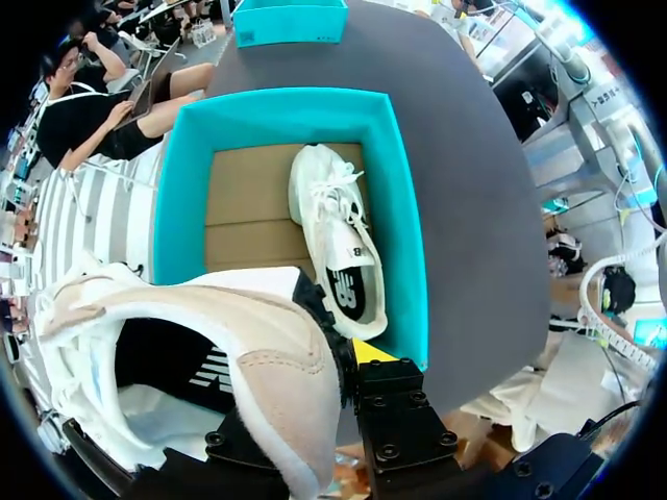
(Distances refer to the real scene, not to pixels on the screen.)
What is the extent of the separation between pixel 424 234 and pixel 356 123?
234 millimetres

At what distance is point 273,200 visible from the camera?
1.130 ft

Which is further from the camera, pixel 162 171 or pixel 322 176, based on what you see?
pixel 322 176

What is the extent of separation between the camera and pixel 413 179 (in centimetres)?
39.5

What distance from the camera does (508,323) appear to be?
1.333 ft

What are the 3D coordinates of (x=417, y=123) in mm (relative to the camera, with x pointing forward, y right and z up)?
(417, 198, 304)

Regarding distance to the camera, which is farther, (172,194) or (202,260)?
(202,260)

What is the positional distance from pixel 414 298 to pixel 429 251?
17.8cm

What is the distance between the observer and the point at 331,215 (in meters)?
0.26

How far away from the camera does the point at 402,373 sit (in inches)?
2.90

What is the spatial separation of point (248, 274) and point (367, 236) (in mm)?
168

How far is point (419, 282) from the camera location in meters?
0.23

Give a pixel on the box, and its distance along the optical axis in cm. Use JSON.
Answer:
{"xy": [401, 208], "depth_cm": 25.8}

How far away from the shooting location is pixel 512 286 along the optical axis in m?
0.42

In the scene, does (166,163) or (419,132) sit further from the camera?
(419,132)

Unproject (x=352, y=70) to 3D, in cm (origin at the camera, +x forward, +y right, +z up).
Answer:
(41.1, 5.3, 46.7)

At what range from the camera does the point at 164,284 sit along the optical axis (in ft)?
0.63

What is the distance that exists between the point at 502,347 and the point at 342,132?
616 millimetres
